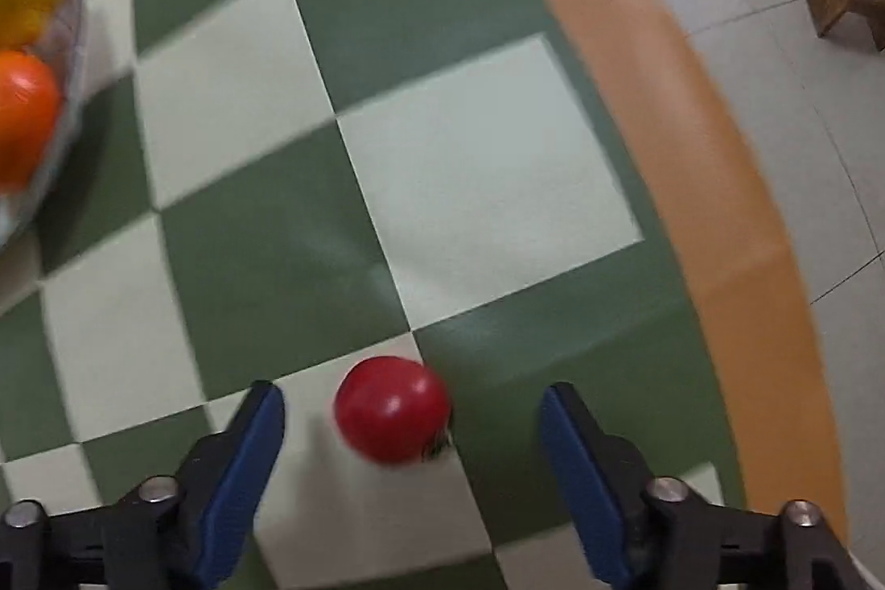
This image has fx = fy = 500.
Does the small red tomato at column 389, row 404 measure wider than 3in across? Answer yes or no.

no

